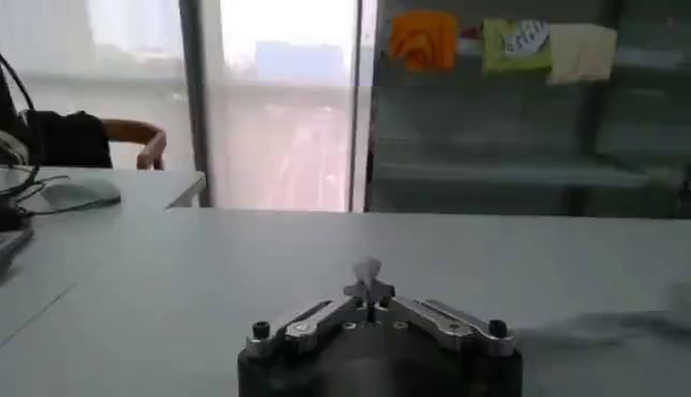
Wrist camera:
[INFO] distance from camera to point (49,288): 33.5 cm.
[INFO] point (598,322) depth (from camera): 32.5 cm.
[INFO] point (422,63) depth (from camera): 97.0 cm.
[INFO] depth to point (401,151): 124.6 cm.
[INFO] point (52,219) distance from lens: 47.7 cm.
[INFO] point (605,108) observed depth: 133.5 cm.
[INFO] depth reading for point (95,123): 139.7 cm.
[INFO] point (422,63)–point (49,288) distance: 92.7 cm.
